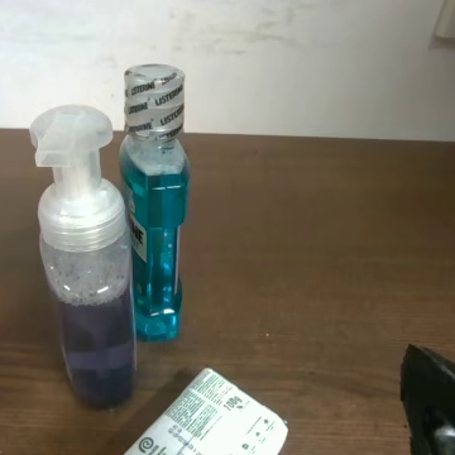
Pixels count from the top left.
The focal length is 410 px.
Input: vertical gripper-frame offset to the white packet? Tell me briefly.
Output: Offset is 4 inches down.
Input: quick check: the foam pump bottle @ (82, 220) left or right of the tool tip
Tell me briefly.
Output: I'm going with left.
Input: How would you describe where the teal mouthwash bottle @ (153, 153) is, relative to the fingers, on all three gripper axes? Use a full sentence.
Output: Move the gripper 0 inches left, 1 inch up and 5 inches forward.
Input: Which way is the white packet from the gripper, left or right? Tell me briefly.
Output: Looks like right.
Input: fingertips to the foam pump bottle @ (82, 220), forward component along the approach axis only? Tell me briefly.
Output: It's 4 inches.
